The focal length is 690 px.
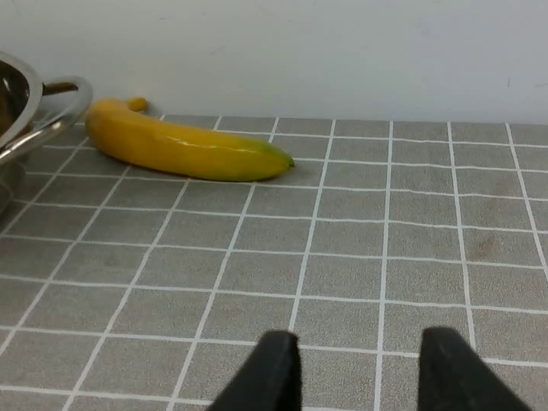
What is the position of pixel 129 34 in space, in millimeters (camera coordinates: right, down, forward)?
(-110, -130, 536)

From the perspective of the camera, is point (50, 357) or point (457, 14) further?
point (457, 14)

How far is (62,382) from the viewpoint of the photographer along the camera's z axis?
12.74 inches

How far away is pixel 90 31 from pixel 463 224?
1.043 feet

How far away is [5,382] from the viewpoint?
0.326 m

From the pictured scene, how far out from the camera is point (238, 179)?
461 millimetres

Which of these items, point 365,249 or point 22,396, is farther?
point 365,249

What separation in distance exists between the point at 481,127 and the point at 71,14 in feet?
1.053

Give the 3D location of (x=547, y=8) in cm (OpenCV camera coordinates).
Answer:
(19.4, -14.0, 48.0)

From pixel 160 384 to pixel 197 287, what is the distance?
0.067 m

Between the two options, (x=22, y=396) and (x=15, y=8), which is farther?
(x=15, y=8)

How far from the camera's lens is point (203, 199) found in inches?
17.67

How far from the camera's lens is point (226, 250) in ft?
1.315

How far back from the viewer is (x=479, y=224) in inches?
16.19

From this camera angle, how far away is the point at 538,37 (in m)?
0.494

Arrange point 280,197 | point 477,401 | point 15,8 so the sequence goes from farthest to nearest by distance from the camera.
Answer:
point 15,8, point 280,197, point 477,401

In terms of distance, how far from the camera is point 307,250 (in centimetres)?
39.7

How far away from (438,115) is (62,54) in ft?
0.981

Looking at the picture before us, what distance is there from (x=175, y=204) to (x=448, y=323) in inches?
7.54

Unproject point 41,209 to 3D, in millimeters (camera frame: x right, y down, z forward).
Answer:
(-145, 2, 448)

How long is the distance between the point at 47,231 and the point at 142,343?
0.124 meters

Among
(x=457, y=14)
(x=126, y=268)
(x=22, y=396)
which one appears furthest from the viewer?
(x=457, y=14)

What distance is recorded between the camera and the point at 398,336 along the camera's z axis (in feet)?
1.098
